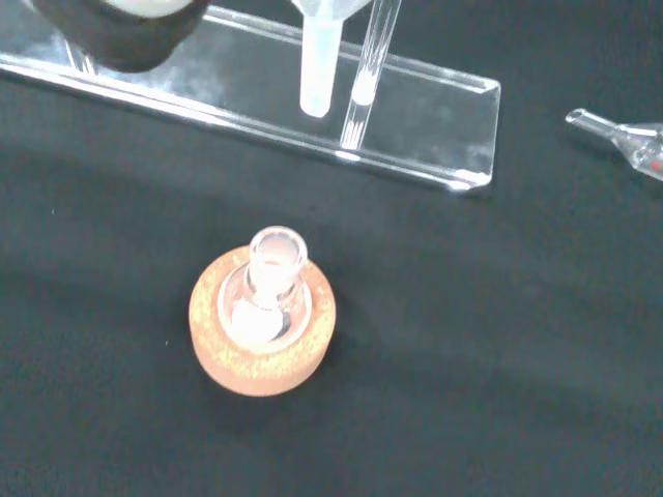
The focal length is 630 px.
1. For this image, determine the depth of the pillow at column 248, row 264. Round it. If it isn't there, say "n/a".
n/a
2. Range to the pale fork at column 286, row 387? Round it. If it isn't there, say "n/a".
n/a
